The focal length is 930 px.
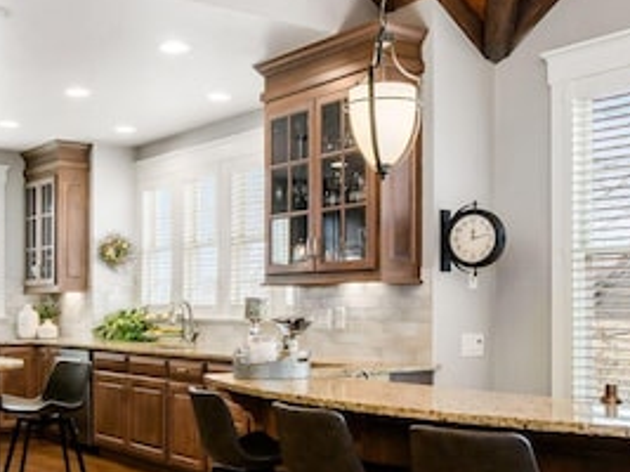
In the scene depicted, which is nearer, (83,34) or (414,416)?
(414,416)

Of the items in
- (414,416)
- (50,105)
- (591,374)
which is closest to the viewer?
(414,416)

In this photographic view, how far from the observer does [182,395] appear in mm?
6216

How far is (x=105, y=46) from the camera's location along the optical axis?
545 cm

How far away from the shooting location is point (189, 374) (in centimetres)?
616

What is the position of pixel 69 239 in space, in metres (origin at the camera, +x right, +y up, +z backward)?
(-2.25, -0.03, -8.36)

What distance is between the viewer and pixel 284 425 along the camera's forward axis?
306cm

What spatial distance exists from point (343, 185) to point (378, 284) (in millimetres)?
605

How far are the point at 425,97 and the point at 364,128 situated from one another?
5.61 ft

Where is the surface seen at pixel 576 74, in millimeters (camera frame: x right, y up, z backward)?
(1356, 834, -5009)

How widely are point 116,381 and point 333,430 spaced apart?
4345mm

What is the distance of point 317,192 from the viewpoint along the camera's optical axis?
214 inches

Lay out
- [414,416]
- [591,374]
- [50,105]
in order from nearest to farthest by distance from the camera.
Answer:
1. [414,416]
2. [591,374]
3. [50,105]

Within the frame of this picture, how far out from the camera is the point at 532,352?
202 inches

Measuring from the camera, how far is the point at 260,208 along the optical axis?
23.6 feet

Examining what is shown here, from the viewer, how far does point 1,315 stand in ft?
28.6

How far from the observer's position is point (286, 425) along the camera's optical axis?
3.05 meters

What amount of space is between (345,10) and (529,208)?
1509 millimetres

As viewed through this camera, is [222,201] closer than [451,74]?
No

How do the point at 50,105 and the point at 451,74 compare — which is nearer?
the point at 451,74

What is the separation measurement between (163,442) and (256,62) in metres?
2.65

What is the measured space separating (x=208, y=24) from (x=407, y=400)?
2.70m

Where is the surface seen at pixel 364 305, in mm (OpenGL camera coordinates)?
(290, -419, -5538)
